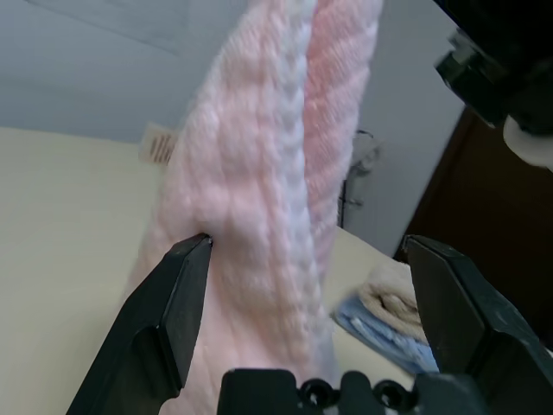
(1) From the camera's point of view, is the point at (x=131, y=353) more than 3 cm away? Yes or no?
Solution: yes
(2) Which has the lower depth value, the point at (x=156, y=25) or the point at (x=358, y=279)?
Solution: the point at (x=358, y=279)
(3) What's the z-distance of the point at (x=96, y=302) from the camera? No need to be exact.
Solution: 35 cm
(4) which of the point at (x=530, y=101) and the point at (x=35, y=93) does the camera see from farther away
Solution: the point at (x=35, y=93)
